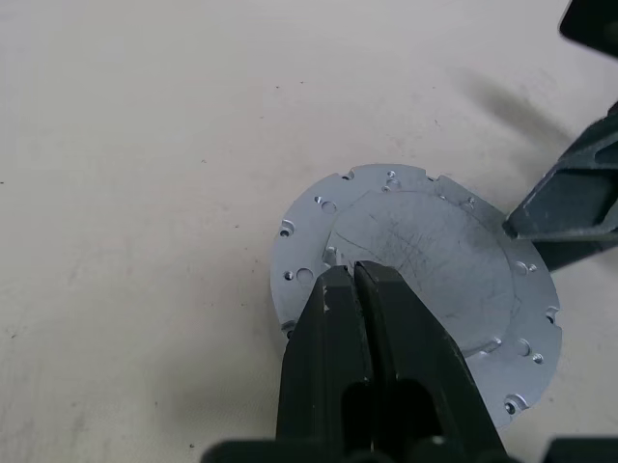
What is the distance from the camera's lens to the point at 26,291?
0.12 meters

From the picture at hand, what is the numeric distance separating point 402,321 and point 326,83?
165mm

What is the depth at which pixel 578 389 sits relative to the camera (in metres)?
0.13

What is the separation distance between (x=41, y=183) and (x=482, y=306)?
0.518ft

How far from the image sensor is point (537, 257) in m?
0.12

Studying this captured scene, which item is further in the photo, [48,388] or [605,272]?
[605,272]

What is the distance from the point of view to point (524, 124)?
21.6cm

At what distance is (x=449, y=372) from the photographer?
0.205ft

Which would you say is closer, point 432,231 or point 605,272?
point 432,231

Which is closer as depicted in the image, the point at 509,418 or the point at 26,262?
the point at 509,418

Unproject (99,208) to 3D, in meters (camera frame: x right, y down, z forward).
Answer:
(-0.077, -0.010, 0.139)

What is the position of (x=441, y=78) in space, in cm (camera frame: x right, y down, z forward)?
(8.0, -9.5, 22.6)

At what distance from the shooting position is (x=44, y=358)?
0.359ft

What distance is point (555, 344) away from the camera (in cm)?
10.5

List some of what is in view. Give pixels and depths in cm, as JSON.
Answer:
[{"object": "lid", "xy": [424, 279], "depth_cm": 11.1}]

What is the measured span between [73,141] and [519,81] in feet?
0.83

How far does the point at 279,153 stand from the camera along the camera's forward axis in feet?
0.56
